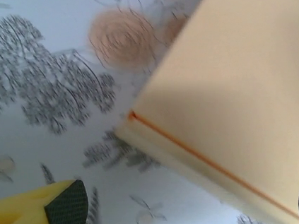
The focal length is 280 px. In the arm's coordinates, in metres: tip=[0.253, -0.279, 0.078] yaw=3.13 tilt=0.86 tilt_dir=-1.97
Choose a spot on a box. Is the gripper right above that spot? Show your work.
Box: at (256, 77)
Spot straight below the gripper: (144, 190)
Error right in the picture ≈ 0.047 m
Error up in the picture ≈ 0.057 m
Picture right, in the arm's axes = (cos(yaw), sin(yaw)) = (cos(3.13), sin(3.13)) = (-1.000, 0.012)
Picture up, in the arm's axes = (-sin(yaw), cos(yaw)) = (-0.012, -1.000)
Move = error right × picture right + error up × picture up = 0.047 × (-1.000, 0.012) + 0.057 × (-0.012, -1.000) = (-0.048, -0.056) m
Target = tip + move = (0.253, -0.279) + (-0.048, -0.056) = (0.205, -0.335) m
Length of the move = √((-0.048)² + (-0.056)²) = 0.074 m
Lined up (within 0.02 m)? 0.074 ≥ 0.02, so no
